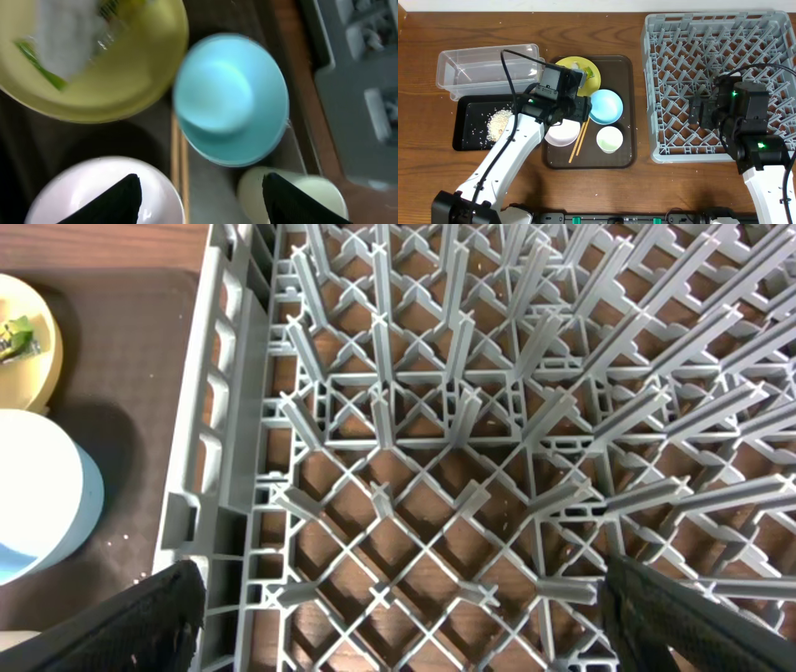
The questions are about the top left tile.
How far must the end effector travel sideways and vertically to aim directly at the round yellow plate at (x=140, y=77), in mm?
64 mm left; 11 mm up
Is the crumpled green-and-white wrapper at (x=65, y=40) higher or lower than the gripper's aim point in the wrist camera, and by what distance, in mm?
53 mm up
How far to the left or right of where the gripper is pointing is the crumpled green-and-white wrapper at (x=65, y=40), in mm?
111 mm left
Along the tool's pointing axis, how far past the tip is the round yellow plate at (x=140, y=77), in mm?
~140 mm
